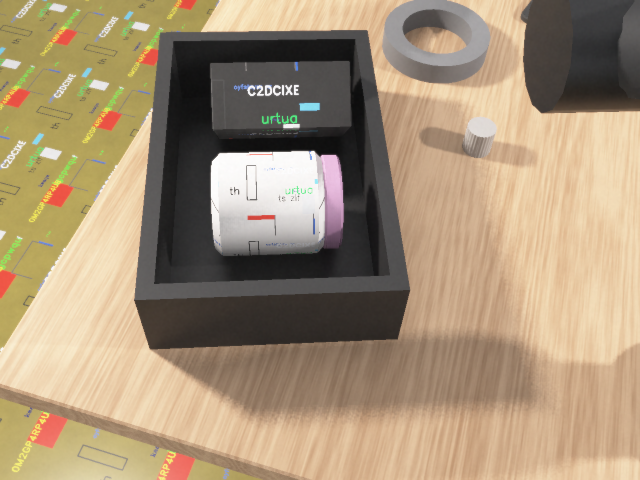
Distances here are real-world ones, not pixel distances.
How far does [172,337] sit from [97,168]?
146.1cm

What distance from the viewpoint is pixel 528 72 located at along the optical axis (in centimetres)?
54.2

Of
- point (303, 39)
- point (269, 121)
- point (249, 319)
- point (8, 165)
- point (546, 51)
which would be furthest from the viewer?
point (8, 165)

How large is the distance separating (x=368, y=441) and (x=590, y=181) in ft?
1.136

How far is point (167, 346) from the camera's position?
0.584 metres

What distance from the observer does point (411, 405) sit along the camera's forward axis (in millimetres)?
566

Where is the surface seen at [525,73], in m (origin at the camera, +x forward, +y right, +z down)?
(0.549, 0.154, -0.124)

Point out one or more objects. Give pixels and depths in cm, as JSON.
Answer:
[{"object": "jar", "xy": [276, 203], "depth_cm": 57.7}]

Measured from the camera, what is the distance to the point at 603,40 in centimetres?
46.5

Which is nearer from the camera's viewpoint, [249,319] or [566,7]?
[566,7]

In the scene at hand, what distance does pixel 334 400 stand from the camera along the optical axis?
1.856ft

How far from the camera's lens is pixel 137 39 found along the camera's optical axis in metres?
2.243

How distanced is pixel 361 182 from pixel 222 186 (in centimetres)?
16.6

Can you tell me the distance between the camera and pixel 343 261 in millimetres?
640

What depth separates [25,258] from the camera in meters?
1.754

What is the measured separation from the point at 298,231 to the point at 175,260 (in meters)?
0.120

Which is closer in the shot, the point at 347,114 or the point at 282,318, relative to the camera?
the point at 282,318

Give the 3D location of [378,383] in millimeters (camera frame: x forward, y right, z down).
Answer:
(576, 46, 113)
